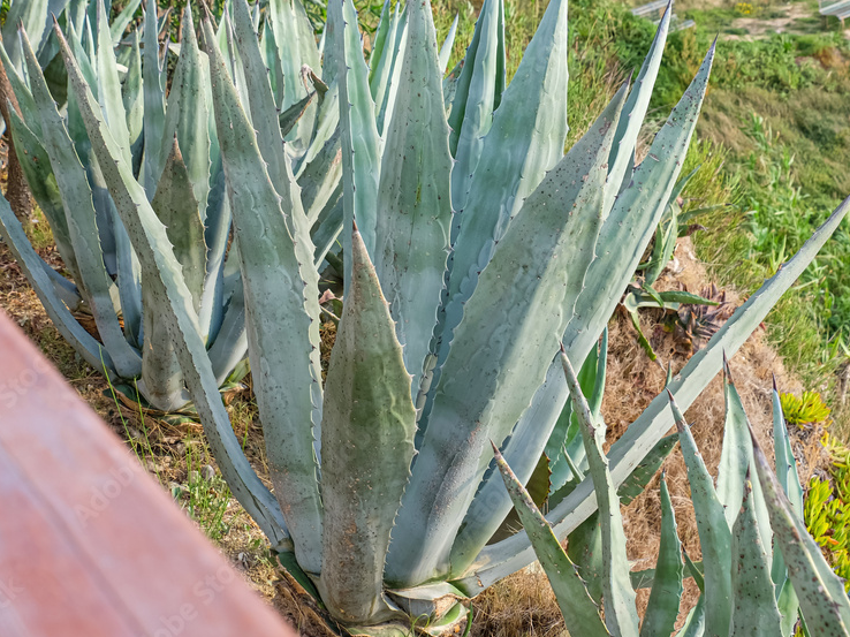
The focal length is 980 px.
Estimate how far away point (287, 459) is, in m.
1.745
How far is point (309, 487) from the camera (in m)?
1.774
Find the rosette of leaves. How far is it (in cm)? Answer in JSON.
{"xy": [411, 292], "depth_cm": 172.9}
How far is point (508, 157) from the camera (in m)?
1.787
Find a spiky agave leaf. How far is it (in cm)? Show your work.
Pixel: (501, 354)
Opposite edges: (401, 582), (594, 139)
Size in the image = sqrt((594 - 401)^2 + (582 - 139)^2) = 483 px
Physical size ≈ 80.4 cm
Distance = focal length * physical size / size in the image = 980 * 80.4 / 483 = 163.1 cm
